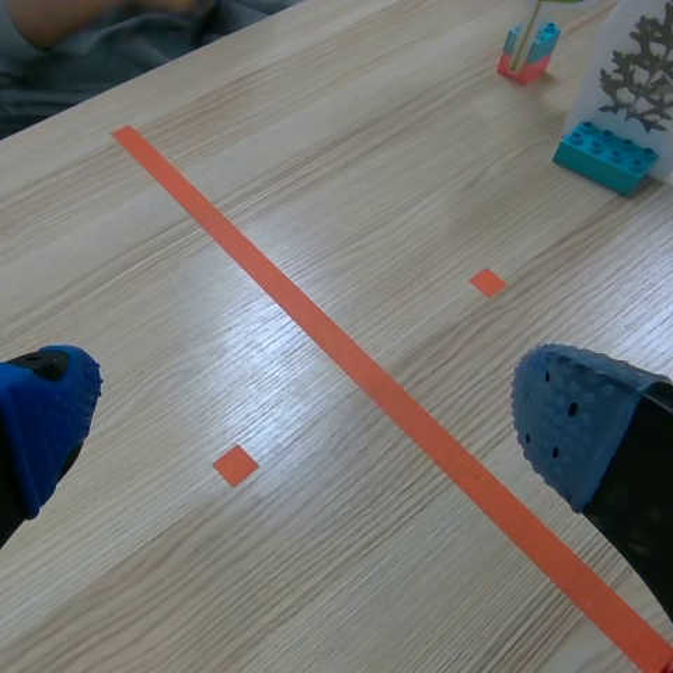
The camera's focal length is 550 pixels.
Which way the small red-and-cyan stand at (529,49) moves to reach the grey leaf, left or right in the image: right.
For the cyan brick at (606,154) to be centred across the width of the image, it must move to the left.
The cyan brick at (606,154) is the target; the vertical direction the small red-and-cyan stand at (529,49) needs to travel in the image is down.
